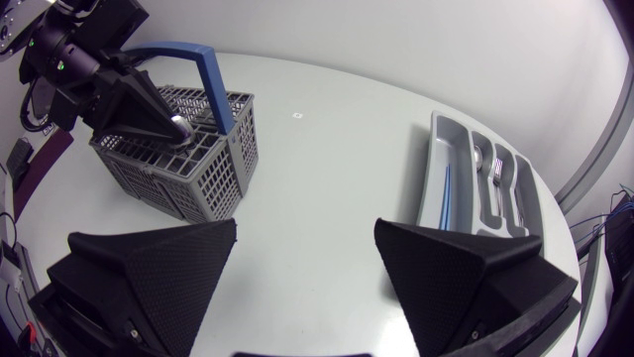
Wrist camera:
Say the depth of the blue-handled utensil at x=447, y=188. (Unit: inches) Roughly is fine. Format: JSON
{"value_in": 13}
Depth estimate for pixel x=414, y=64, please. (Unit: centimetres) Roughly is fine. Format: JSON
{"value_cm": 52}
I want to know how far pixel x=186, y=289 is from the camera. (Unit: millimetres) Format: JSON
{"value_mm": 61}
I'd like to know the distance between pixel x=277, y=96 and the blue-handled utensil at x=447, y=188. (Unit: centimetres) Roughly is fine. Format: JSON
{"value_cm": 40}
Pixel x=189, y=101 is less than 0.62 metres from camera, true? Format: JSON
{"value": true}
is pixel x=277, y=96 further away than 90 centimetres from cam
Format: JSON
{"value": false}
